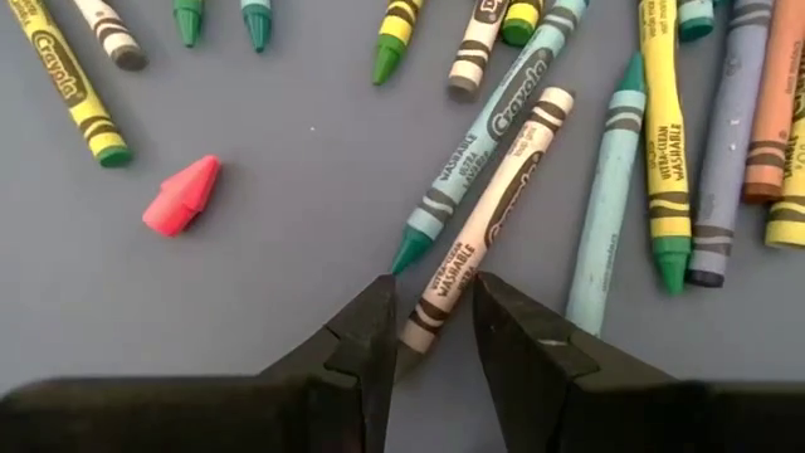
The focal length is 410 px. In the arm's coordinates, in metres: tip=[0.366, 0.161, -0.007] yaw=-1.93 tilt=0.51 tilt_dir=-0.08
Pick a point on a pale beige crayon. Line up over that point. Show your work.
Pale beige crayon: pixel (488, 233)
Where the gripper would land: (442, 293)
Gap right in the picture ≈ 0.013 m
Gap up in the picture ≈ 0.014 m
Picture right, in the arm's axes = (cos(yaw), sin(yaw)) = (cos(-1.93), sin(-1.93)) = (-0.352, -0.936)
Picture up, in the arm's axes = (-sin(yaw), cos(yaw)) = (0.936, -0.352)
Move = gap right × picture right + gap up × picture up = 0.013 × (-0.352, -0.936) + 0.014 × (0.936, -0.352) = (0.009, -0.017) m
Goal = tip + move = (0.366, 0.161) + (0.009, -0.017) = (0.375, 0.144) m
Length of the move = √(0.009² + (-0.017)²) = 0.019 m
Already lined up (within 0.02 m)? 0.019 < 0.02, so yes
